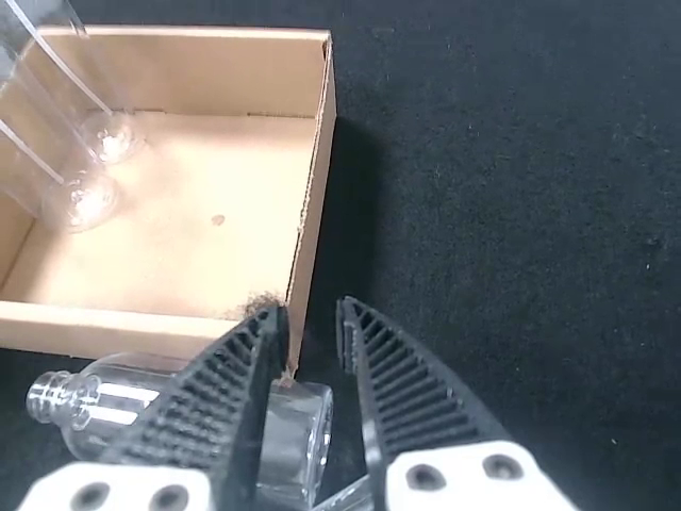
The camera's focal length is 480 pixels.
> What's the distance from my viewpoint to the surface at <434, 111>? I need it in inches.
10.5
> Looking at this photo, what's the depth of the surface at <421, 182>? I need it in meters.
0.244
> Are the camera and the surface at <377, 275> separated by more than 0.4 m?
Nope
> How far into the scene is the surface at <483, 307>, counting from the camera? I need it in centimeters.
21.0
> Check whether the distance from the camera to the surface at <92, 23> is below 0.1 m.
Nope
